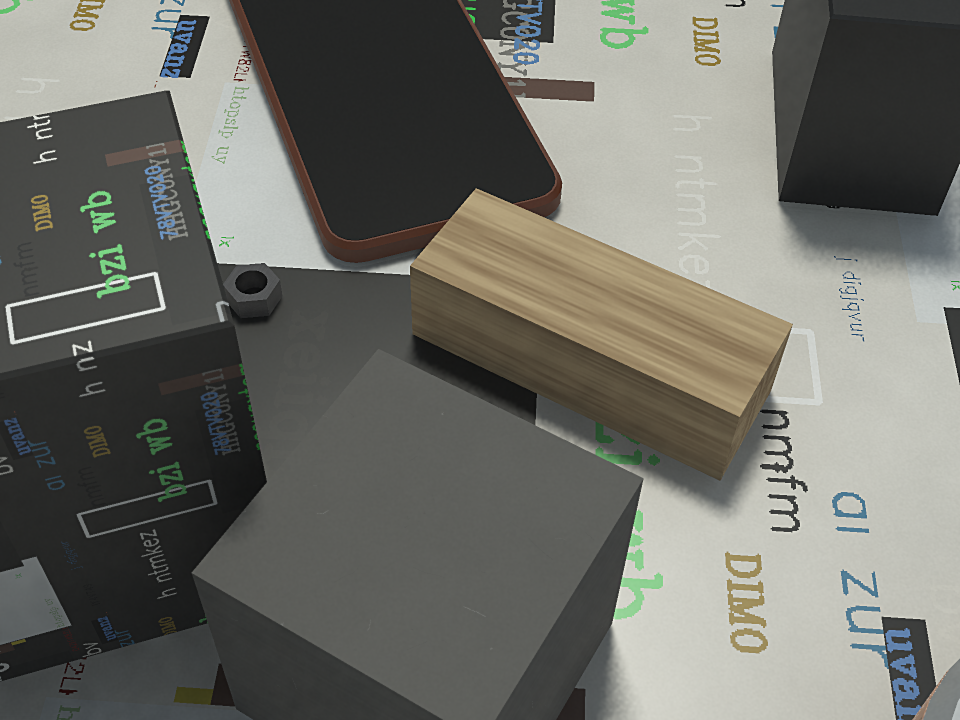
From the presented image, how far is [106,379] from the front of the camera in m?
0.208

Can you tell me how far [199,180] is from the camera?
36.5cm

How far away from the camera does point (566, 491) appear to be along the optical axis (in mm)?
233

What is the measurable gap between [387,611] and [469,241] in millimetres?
123

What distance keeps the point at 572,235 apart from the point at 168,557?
0.418 ft

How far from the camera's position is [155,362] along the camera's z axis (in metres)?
0.209

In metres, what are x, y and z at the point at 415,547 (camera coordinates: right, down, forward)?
(-0.011, 0.033, 0.225)

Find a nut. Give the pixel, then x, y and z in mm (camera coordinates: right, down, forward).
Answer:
(253,280), at (-60, -21, 338)

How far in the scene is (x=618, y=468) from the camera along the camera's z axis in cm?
23.6

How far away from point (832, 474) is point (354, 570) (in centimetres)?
13.6

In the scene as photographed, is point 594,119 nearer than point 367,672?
No

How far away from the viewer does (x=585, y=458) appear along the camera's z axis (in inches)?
9.35

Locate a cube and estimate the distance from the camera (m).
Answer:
(419, 562), 0.223 m

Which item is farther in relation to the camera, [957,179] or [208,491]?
[957,179]

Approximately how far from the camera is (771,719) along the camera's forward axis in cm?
26.8

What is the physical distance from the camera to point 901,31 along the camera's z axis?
314 mm

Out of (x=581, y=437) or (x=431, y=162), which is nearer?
(x=581, y=437)

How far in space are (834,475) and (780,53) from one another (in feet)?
0.475

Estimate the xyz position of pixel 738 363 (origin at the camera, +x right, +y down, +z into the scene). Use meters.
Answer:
(0.059, 0.001, 0.294)
